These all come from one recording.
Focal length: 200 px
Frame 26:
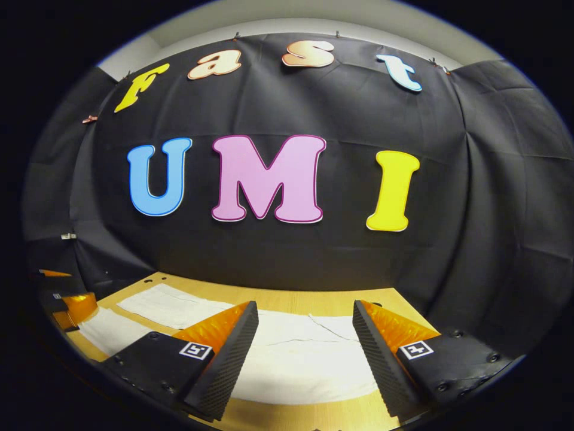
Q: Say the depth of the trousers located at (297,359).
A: Estimated at 30.0 centimetres.
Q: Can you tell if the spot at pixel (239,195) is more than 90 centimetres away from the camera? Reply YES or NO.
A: NO.
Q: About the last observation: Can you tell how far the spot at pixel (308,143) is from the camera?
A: Looks like 53.7 centimetres.
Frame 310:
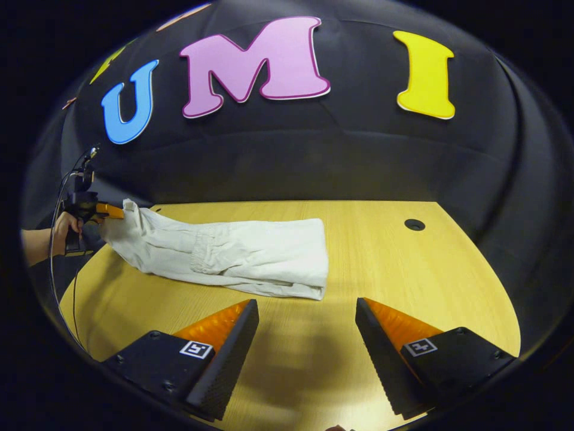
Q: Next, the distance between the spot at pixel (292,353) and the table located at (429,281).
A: It's about 25.4 centimetres.
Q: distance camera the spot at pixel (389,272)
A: Maybe 28.2 centimetres.
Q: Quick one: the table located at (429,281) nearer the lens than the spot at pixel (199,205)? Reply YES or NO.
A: YES.
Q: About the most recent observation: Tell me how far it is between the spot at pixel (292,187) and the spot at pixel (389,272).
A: I'd say 35.4 centimetres.
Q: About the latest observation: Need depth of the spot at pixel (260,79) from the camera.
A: I'd say 32.3 centimetres.
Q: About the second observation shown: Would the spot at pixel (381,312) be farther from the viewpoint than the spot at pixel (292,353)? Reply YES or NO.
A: NO.
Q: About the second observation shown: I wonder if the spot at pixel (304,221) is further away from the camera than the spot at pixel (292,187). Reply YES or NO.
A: NO.
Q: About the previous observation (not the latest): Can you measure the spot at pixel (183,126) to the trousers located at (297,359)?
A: It comes to 82.1 centimetres.
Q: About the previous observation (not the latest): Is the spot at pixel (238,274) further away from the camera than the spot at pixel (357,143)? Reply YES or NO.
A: YES.
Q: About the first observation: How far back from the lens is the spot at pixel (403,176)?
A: The depth is 54.4 centimetres.
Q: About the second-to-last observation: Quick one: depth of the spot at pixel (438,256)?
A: Its depth is about 60.3 centimetres.
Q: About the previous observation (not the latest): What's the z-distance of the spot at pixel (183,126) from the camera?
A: 52.0 centimetres, roughly.
